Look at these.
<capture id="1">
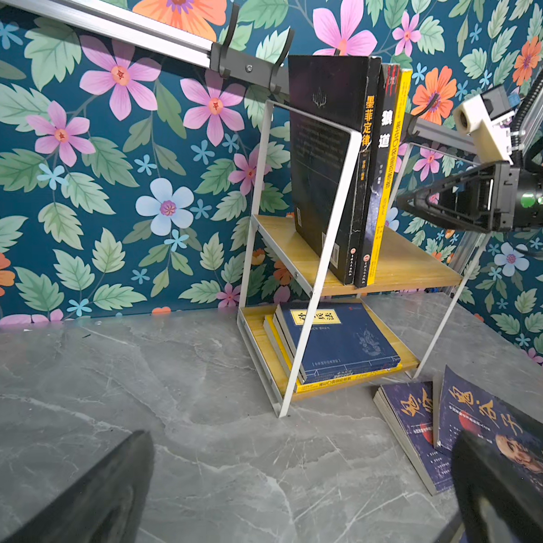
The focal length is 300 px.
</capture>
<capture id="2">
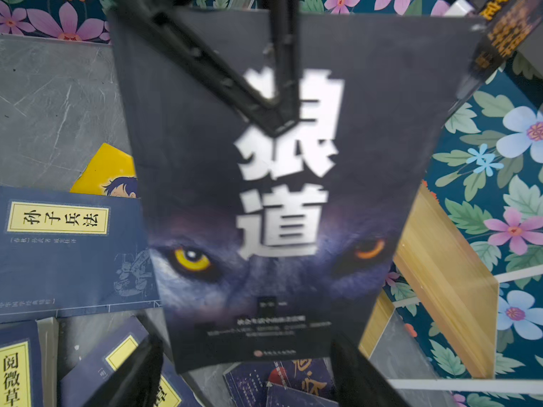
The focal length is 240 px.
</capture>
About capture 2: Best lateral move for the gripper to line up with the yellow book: left.
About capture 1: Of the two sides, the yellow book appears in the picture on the right.
